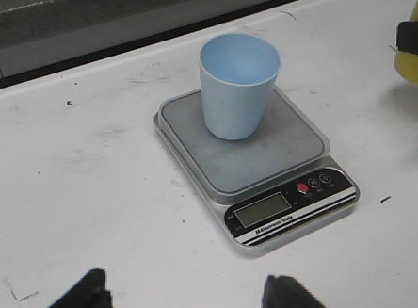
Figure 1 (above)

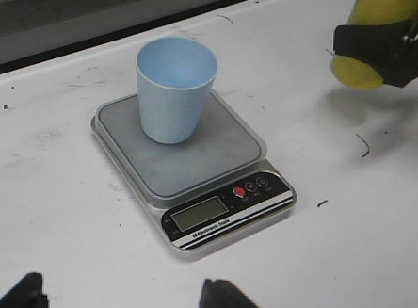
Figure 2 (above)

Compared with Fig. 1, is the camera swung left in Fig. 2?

no

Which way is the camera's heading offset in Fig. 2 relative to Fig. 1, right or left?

right

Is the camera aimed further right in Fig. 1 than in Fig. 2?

no

